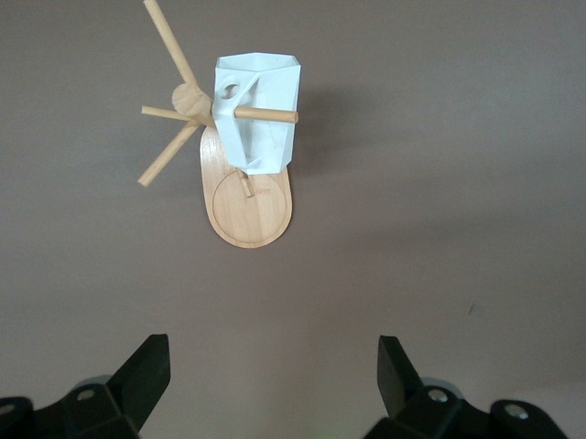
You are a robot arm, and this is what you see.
Prompt: Give the pixel coordinates of the cup. Answer not visible if you can't see it.
Response: x=273, y=146

Prompt: What's the range from the camera to the spot at pixel x=174, y=229 in cm? Leave out the unit.
Response: 58.4

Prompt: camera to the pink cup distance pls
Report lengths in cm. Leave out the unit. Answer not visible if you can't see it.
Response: not visible

